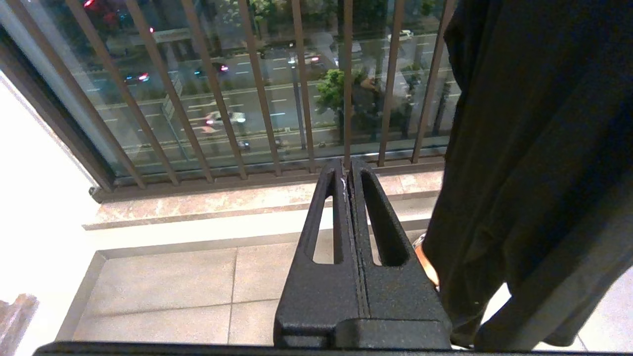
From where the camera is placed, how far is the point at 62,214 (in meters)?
1.101

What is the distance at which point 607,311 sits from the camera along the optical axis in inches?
44.08

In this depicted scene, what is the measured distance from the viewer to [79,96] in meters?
0.905

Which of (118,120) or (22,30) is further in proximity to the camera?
(118,120)

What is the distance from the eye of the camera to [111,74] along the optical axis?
875mm

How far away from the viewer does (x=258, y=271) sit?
4.234 feet

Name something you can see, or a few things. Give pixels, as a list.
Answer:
- black shirt (534, 148)

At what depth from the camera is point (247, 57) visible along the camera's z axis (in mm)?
880

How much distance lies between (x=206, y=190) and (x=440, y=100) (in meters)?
0.879

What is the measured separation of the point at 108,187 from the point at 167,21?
27.25 inches

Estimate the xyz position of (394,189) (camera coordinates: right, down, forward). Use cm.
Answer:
(27.3, 3.4, 119.2)

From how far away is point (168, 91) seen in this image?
0.921 meters

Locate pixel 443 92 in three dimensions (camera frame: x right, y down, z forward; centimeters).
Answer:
(39.5, -28.0, 103.6)

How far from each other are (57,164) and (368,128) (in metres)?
1.035

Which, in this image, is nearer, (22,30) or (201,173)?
(22,30)

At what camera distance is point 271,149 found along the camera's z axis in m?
1.117

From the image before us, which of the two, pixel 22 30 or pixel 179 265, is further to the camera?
pixel 179 265

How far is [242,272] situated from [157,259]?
37.6cm
